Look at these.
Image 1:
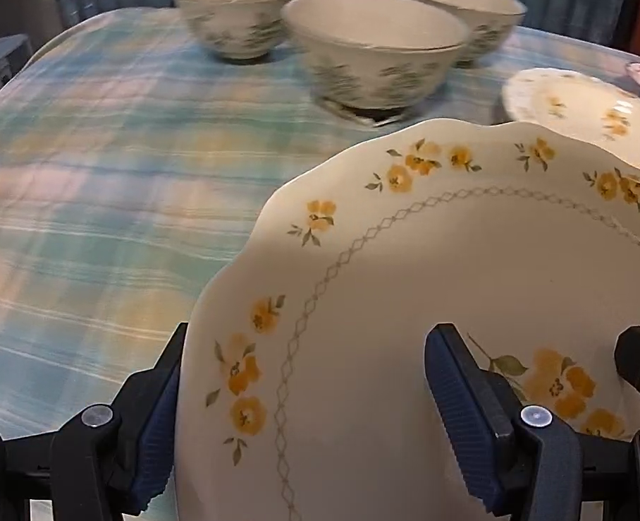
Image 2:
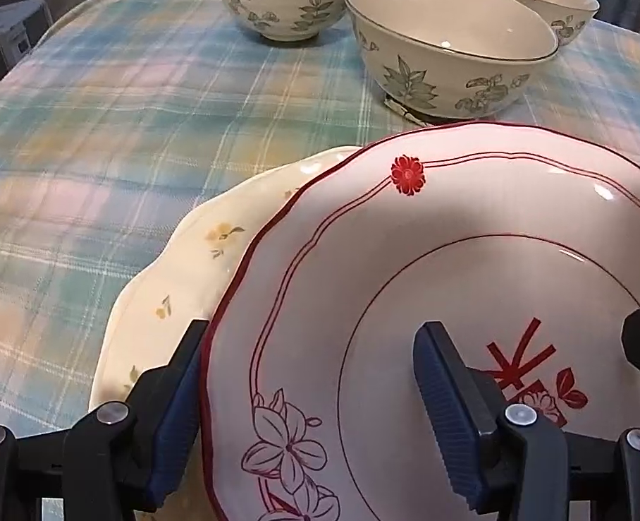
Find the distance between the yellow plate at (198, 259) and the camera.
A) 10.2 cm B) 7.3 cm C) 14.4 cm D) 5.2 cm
C)
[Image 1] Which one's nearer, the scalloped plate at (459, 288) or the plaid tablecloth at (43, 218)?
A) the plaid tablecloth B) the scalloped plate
B)
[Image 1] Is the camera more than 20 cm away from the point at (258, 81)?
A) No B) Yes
B)
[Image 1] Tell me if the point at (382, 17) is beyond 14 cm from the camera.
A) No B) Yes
B)
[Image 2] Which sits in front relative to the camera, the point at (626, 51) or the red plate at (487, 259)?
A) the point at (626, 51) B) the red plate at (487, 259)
B)
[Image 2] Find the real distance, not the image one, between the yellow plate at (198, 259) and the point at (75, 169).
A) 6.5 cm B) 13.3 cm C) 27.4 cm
B)
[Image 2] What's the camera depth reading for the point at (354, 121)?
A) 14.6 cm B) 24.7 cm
B)
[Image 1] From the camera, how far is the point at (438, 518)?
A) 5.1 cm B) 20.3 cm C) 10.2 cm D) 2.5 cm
C)
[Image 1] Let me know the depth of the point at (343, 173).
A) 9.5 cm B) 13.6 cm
B)
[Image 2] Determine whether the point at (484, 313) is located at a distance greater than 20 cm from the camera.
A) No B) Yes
A)
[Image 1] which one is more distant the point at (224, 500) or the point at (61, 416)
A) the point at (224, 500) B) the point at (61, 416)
B)
